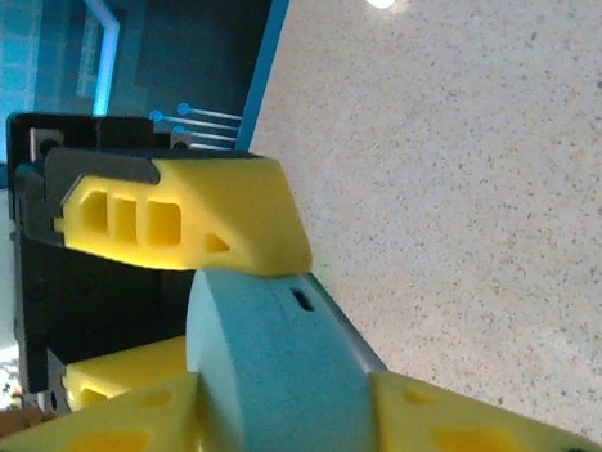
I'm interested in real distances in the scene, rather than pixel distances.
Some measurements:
Between the spot at pixel (36, 312) and the spot at pixel (573, 173), the distance is 31cm.
Depth-wise, the spot at pixel (153, 37) exceeds the spot at pixel (143, 197) by 57cm.
Between the spot at pixel (36, 312) and the spot at pixel (573, 173), the object deeper in the scene is the spot at pixel (573, 173).
From the spot at pixel (596, 83) to the spot at pixel (143, 197) it is 31cm.
The spot at pixel (484, 415) sits 7cm from the camera.
Of the two, the spot at pixel (596, 83) and the spot at pixel (151, 92), the farther is the spot at pixel (151, 92).
